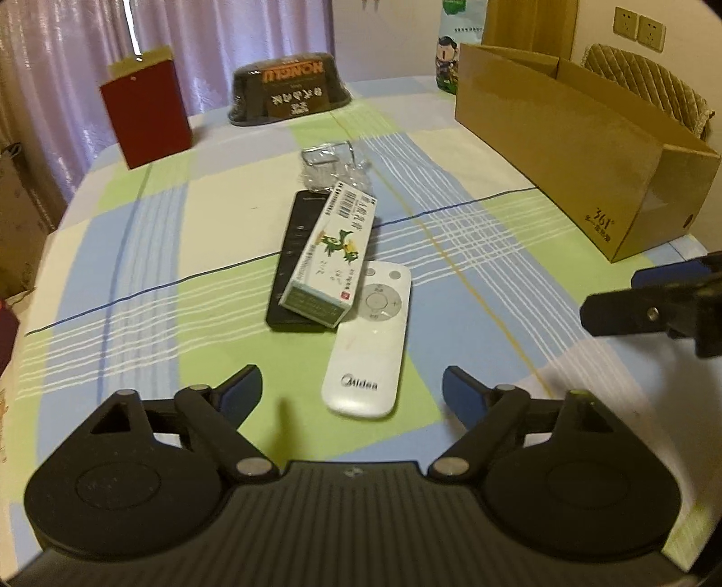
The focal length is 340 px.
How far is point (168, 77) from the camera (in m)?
0.333
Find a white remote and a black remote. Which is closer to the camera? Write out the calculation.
White remote: pixel (359, 386), depth ≈ 17.6 cm
Black remote: pixel (309, 204), depth ≈ 29.2 cm
Depths: 17.6 < 29.2
Answer: white remote
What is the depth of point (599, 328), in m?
0.116
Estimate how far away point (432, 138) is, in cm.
40.7
